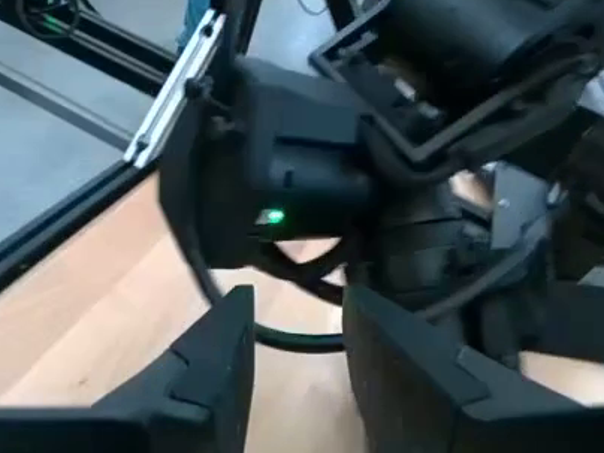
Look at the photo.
the point at x=464, y=8 or the point at x=114, y=272 farther away:
point at x=114, y=272
the point at x=0, y=384 camera range (cm):
24.0
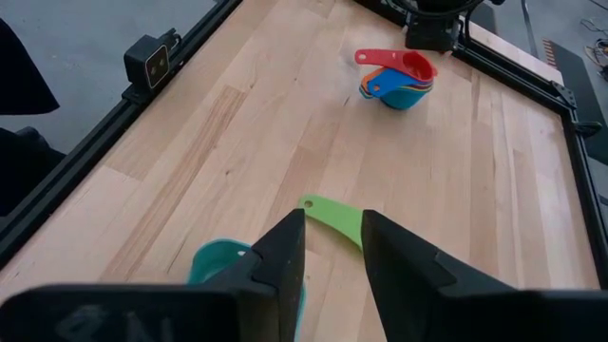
the point at x=401, y=213 or the point at x=467, y=57 farther away:
point at x=467, y=57
the point at x=276, y=144 camera range (cm):
42.4
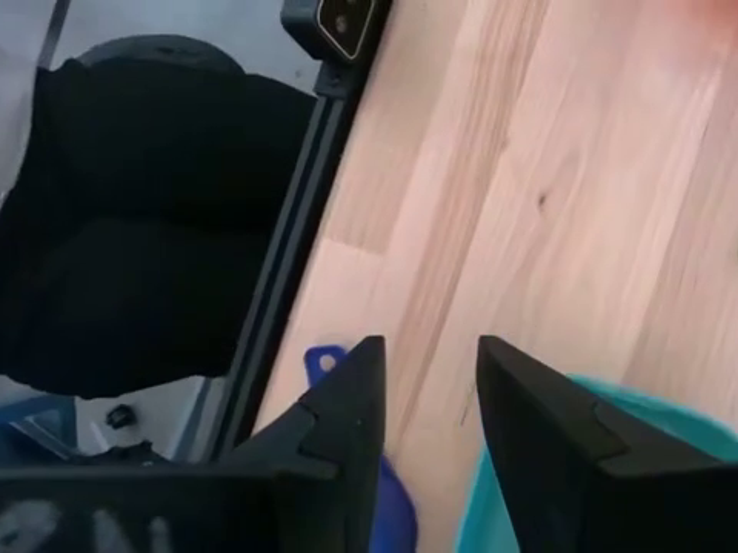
the point at x=560, y=260 or the point at x=248, y=56 farther away:
point at x=248, y=56
the point at x=348, y=527 camera range (cm):
6.1
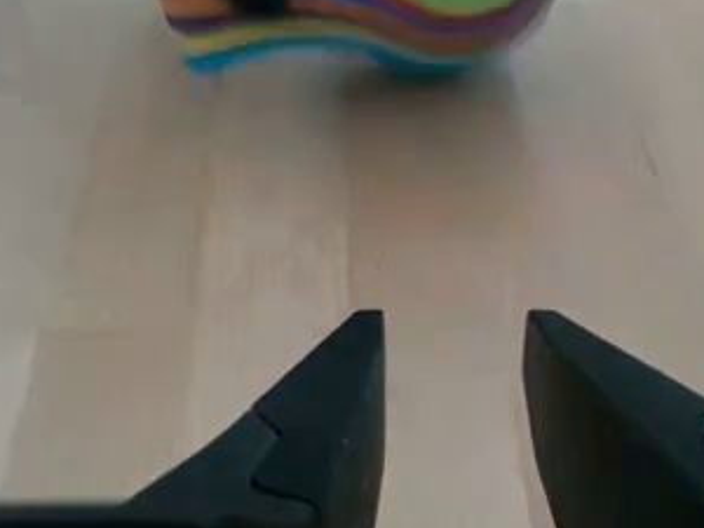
the point at x=526, y=151 or the point at x=493, y=458 farther away:
point at x=526, y=151
the point at x=592, y=501 camera range (cm):
8.6
